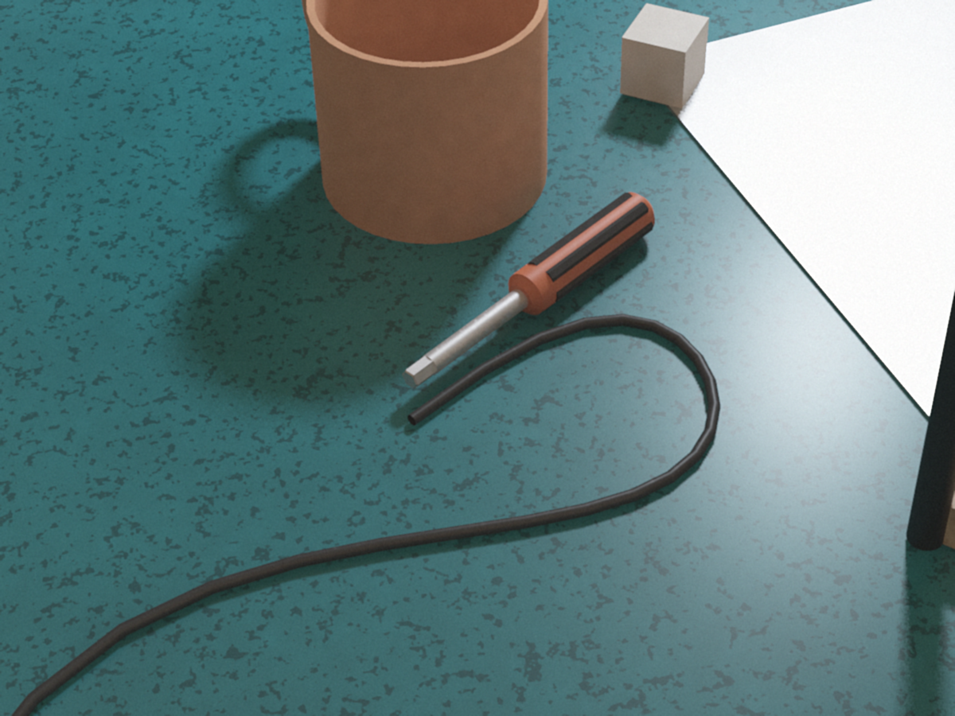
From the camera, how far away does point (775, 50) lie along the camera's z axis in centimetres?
81.9

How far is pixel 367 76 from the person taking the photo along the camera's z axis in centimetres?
68.6

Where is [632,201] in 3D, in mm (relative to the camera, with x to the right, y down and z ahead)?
(58, -59, 720)

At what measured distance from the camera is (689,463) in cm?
63.9

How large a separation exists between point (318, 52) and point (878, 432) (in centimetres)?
24.2

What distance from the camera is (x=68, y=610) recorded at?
1.978 feet

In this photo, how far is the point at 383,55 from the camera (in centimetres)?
77.0

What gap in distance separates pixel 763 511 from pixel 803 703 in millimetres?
77

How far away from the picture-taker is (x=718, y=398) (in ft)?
2.171

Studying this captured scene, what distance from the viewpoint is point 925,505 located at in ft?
1.964

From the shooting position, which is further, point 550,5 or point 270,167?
point 550,5

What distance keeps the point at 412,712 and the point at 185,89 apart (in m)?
0.339

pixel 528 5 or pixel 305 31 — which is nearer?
pixel 528 5

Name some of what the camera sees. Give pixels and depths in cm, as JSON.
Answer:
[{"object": "cube", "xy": [664, 55], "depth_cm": 77.6}]

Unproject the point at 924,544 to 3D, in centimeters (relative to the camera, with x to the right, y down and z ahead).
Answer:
(14.2, 5.9, 61.0)

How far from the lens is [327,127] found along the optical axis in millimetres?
722

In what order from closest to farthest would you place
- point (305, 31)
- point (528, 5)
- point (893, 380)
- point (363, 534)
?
point (363, 534) < point (893, 380) < point (528, 5) < point (305, 31)

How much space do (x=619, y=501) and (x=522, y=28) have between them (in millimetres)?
211
